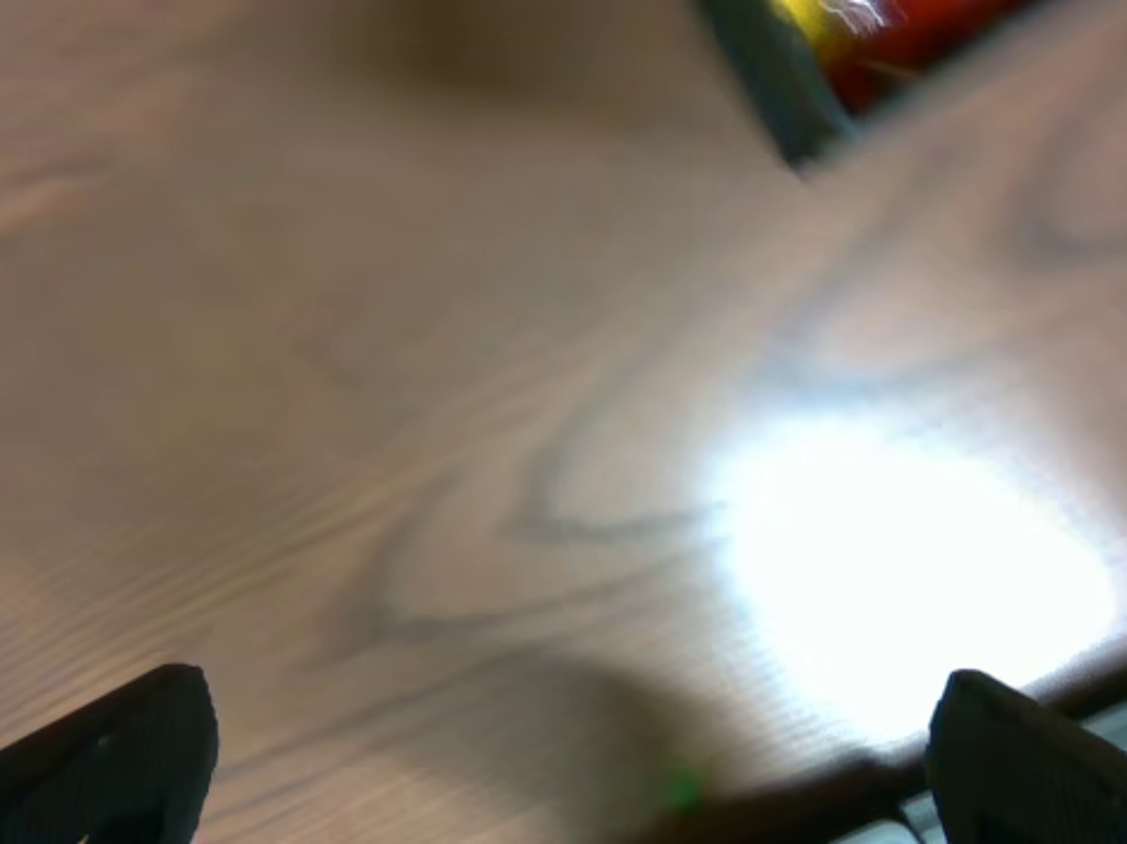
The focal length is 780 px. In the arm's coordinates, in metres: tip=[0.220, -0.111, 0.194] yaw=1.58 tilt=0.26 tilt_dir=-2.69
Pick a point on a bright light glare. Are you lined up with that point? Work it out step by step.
Bright light glare: pixel (907, 564)
Where the gripper would land: (623, 401)
Gap right in the image ≈ 0.111 m
Gap up in the image ≈ -0.061 m
Image right, in the arm's axes = (cos(yaw), sin(yaw)) = (cos(1.58), sin(1.58)) = (-0.009, 1.000)
Image up, in the arm's axes = (-sin(yaw), cos(yaw)) = (-1.000, -0.009)
Move = gap right · image right + gap up · image up = 0.111 · (-0.009, 1.000) + (-0.061) · (-1.000, -0.009) = (0.060, 0.112) m
New position = tip + move = (0.220, -0.111) + (0.060, 0.112) = (0.280, 0.001) m
Distance to move = √(0.060² + 0.112²) = 0.127 m
Lined up (within 0.02 m)? 0.127 ≥ 0.02, so no
